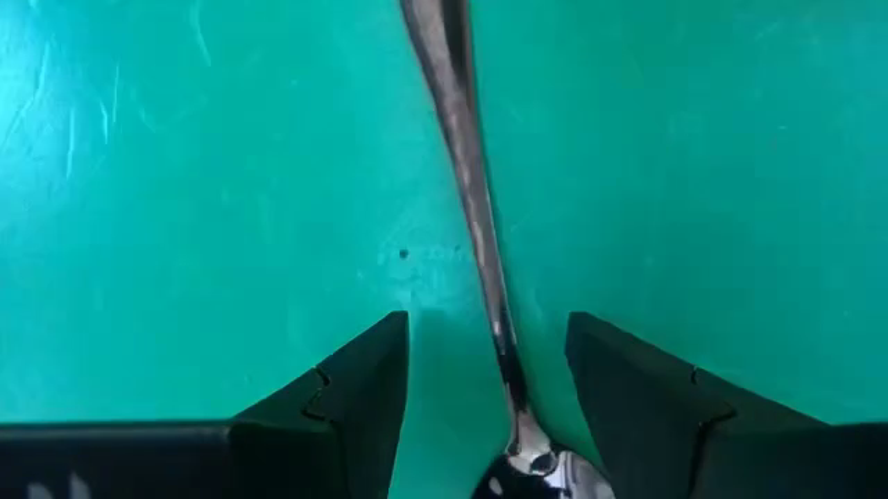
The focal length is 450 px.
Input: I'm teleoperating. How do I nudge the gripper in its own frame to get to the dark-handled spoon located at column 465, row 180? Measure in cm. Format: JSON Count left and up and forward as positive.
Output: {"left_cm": 0.6, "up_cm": 3.5, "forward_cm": 1.3}
